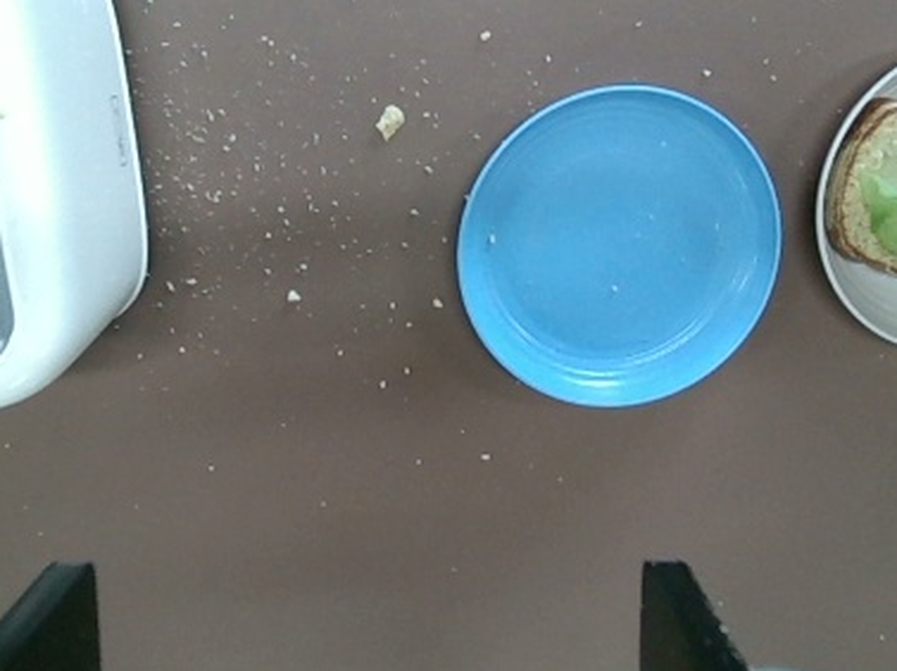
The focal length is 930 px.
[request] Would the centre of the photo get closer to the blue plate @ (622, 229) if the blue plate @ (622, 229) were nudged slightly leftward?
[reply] yes
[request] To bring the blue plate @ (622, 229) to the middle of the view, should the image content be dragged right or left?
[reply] left
